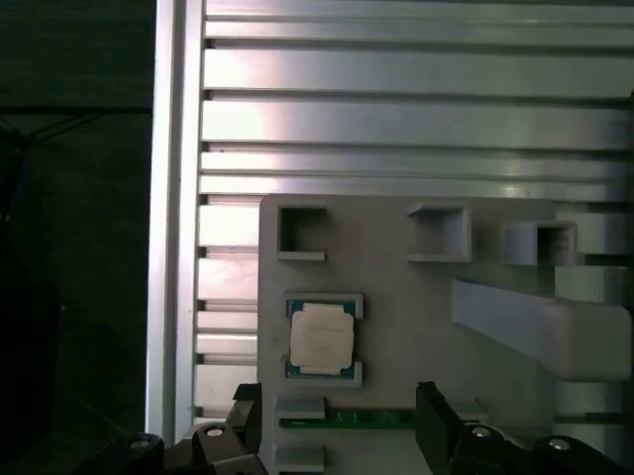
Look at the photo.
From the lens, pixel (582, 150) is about 29.7cm away.
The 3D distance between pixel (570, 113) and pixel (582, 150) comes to 3.0cm.
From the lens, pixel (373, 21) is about 30.0cm away.
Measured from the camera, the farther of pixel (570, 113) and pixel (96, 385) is pixel (96, 385).
